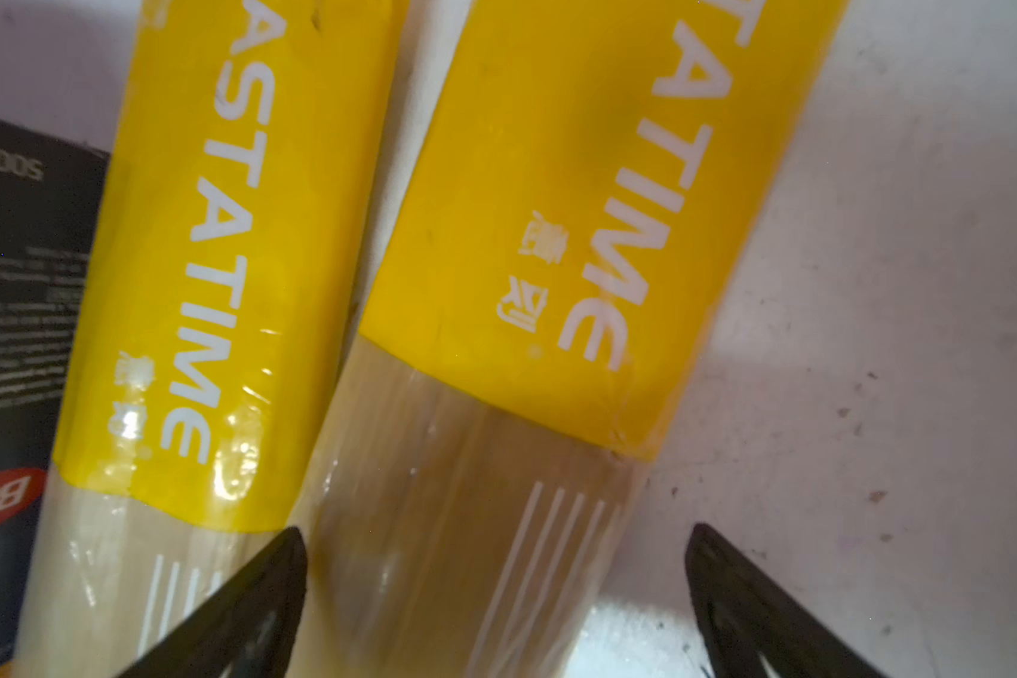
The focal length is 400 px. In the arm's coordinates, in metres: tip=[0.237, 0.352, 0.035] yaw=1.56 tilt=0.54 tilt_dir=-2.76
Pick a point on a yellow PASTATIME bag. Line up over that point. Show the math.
Yellow PASTATIME bag: pixel (629, 79)
Spot straight below the gripper: (485, 547)
Offset right in the picture ≈ 0.032 m
Offset up in the picture ≈ 0.096 m
Picture right, in the arm's axes = (cos(yaw), sin(yaw)) = (cos(1.56), sin(1.56)) = (0.011, 1.000)
Picture up, in the arm's axes = (-sin(yaw), cos(yaw)) = (-1.000, 0.011)
Move = offset right · picture right + offset up · picture up = 0.032 · (0.011, 1.000) + 0.096 · (-1.000, 0.011) = (-0.096, 0.033) m
New position = tip + move = (0.237, 0.352) + (-0.096, 0.033) = (0.141, 0.385) m
Distance to move = √((-0.096)² + 0.033²) = 0.102 m
Already lined up (within 0.02 m)? 0.102 ≥ 0.02, so no
